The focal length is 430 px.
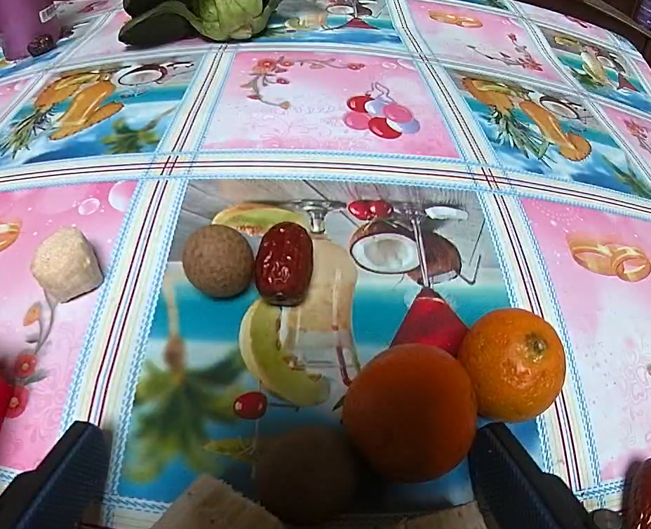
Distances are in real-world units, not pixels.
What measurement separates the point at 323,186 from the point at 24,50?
0.343 metres

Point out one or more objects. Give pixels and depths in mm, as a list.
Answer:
- red date (284, 263): 128 mm

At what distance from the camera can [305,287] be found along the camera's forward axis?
0.436 feet

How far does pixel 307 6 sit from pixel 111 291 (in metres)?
0.328

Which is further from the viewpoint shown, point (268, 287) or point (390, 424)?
point (268, 287)

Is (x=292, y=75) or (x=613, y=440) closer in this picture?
(x=613, y=440)

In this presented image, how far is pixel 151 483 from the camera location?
0.095 meters

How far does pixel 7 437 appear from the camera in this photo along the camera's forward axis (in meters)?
0.096

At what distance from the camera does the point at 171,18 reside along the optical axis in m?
0.265

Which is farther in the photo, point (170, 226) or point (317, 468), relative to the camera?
point (170, 226)

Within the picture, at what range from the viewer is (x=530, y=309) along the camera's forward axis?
0.468ft

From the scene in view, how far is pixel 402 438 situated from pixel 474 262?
0.287 feet

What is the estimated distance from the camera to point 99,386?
111 mm

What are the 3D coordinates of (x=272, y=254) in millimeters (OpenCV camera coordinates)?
(-16, -3, 129)

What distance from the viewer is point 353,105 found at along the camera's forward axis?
22.1 cm

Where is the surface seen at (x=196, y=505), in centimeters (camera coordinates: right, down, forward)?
(-2.5, 4.7, 7.3)

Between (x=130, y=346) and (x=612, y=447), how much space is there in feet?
0.523

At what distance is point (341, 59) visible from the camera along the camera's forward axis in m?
0.265
